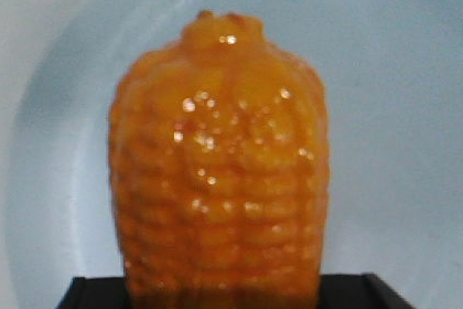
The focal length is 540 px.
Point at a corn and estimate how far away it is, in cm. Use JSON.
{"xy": [217, 116], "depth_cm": 8.7}
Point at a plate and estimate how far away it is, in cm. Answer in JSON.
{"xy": [431, 23], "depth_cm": 13.9}
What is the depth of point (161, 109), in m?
0.088
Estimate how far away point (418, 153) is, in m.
0.145
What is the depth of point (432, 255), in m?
0.148
